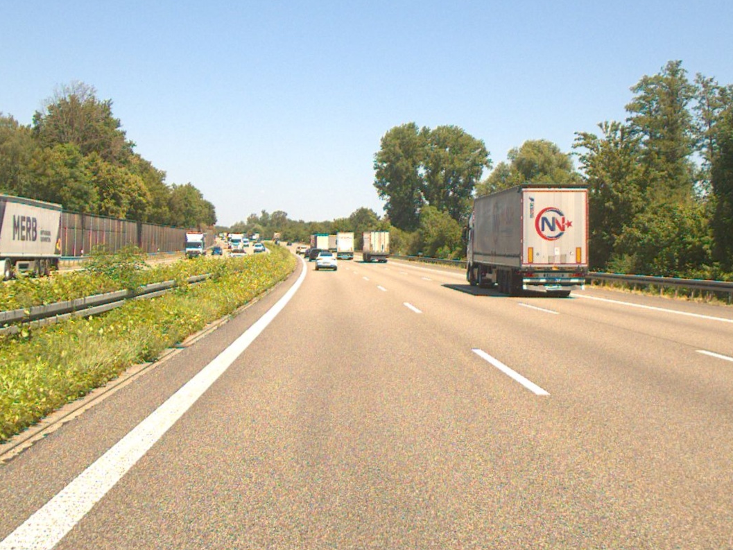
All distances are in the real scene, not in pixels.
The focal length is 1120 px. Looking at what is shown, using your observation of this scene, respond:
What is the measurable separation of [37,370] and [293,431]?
148 inches

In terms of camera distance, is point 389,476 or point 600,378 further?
point 600,378

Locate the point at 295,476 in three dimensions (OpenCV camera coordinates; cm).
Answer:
(-50, 134, 786)

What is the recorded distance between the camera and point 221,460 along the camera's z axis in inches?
330

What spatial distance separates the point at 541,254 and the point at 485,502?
3406cm

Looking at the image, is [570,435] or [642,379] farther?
[642,379]

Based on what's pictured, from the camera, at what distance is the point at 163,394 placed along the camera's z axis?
1243 cm

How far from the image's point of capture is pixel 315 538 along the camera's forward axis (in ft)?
20.3

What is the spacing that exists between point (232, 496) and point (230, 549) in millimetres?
1281

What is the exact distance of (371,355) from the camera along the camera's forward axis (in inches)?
689

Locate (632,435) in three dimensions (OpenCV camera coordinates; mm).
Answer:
(2304, 1323, 9726)

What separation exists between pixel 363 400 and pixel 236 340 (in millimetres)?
8536

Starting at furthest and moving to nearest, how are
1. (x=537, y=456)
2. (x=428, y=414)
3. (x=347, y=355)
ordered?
(x=347, y=355) → (x=428, y=414) → (x=537, y=456)

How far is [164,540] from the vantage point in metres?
6.08

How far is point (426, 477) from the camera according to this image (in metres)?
7.73

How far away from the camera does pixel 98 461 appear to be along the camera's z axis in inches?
328

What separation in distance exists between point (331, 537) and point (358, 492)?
119cm

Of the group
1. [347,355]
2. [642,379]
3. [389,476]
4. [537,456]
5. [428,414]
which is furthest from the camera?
[347,355]

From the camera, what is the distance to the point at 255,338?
806 inches

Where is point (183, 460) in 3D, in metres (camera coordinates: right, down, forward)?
(-1.35, 1.31, 8.31)

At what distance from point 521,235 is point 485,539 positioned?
3677 cm

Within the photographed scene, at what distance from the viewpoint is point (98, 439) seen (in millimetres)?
9470
